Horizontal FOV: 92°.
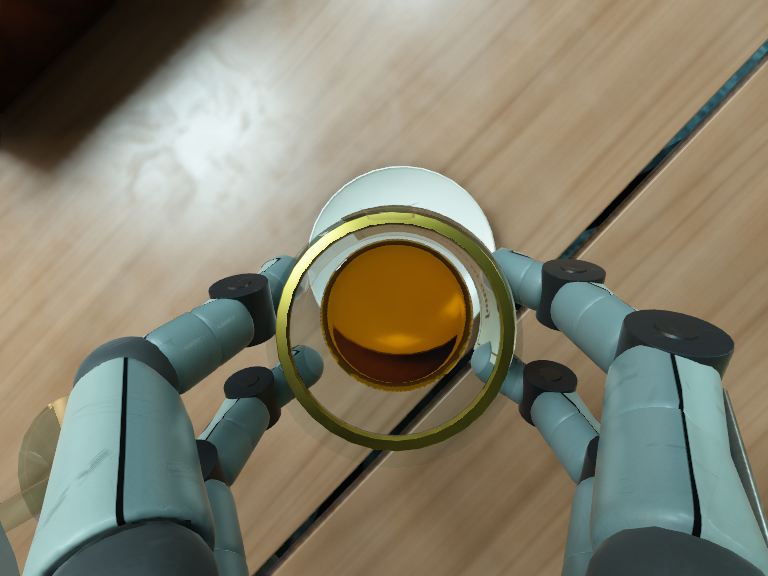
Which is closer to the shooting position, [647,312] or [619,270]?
[647,312]

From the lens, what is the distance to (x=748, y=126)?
0.770 feet

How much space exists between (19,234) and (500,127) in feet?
1.109

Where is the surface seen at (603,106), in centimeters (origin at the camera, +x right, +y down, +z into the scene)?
(14.2, -11.7, 24.0)

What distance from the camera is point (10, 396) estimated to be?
25.7 cm

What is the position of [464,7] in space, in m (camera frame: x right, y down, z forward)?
(0.053, -0.186, 0.246)

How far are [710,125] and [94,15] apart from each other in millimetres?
417

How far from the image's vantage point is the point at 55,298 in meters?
0.257

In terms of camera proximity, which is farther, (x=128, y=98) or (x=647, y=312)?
(x=128, y=98)

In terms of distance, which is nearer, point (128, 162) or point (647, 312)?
point (647, 312)

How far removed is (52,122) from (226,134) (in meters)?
0.125

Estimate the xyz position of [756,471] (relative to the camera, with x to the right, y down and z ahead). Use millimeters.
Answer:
(231, 114, 230)

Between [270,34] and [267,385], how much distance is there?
0.246 metres

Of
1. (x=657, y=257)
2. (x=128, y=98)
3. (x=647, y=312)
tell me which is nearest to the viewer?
(x=647, y=312)

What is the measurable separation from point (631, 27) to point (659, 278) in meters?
0.163

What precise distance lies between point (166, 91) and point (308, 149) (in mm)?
108

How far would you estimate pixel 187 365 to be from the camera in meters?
0.082

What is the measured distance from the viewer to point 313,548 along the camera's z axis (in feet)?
0.800

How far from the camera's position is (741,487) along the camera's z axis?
4.7 centimetres

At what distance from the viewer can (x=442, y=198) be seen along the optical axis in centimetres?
23.0

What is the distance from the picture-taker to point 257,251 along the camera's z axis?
0.820 ft

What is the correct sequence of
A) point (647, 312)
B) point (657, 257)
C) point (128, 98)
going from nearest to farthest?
point (647, 312), point (657, 257), point (128, 98)

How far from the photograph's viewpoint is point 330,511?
0.814 ft
